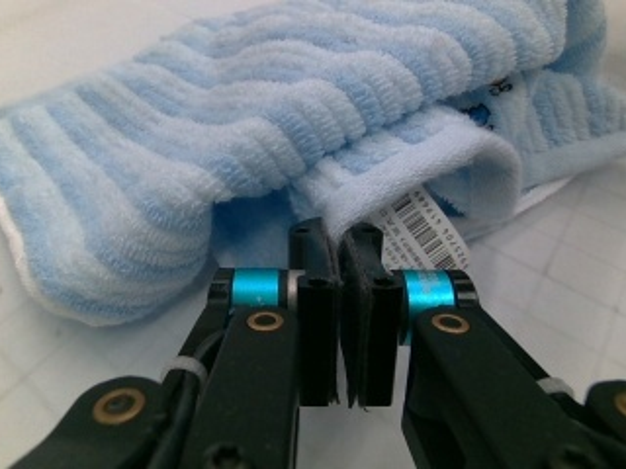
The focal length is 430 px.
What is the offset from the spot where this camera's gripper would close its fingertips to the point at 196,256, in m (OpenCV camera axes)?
(-0.039, 0.000, 0.016)

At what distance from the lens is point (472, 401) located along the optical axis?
0.056 meters

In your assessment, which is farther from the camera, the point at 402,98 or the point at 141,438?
the point at 402,98

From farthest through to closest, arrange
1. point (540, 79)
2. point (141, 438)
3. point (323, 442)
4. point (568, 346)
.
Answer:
point (540, 79)
point (568, 346)
point (323, 442)
point (141, 438)

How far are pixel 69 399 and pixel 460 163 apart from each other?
13.7 centimetres

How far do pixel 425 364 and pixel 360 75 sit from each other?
0.096 meters

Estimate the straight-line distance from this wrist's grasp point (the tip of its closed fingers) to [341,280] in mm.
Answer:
19

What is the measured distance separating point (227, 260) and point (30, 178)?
8.8 centimetres

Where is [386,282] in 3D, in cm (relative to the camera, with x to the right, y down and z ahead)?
(1.4, 0.9, 8.1)

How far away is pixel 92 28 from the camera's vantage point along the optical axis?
26.6 centimetres

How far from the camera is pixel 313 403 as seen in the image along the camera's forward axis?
8.4cm

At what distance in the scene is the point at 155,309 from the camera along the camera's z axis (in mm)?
144

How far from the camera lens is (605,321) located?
15.0 cm

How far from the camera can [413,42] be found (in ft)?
0.466

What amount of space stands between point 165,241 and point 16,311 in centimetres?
6.5

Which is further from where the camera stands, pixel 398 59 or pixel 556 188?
pixel 556 188

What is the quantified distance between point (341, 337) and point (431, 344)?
0.029 m

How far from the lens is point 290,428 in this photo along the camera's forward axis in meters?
0.051

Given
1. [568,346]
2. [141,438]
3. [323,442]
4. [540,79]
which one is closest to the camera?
[141,438]

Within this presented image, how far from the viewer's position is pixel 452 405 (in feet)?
0.195

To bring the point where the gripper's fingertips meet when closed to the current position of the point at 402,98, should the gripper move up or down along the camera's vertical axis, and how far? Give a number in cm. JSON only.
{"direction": "up", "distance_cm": 4.8}

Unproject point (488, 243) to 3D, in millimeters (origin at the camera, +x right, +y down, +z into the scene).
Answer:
(68, 3, 169)

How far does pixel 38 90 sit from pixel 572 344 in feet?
0.902

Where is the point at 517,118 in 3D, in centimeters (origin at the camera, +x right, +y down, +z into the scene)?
(8.0, -4.6, 17.1)

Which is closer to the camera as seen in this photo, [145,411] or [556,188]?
[145,411]

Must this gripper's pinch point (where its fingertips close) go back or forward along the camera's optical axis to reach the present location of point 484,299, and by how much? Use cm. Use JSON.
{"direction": "forward", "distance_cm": 4.0}

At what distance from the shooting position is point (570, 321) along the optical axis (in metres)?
0.150
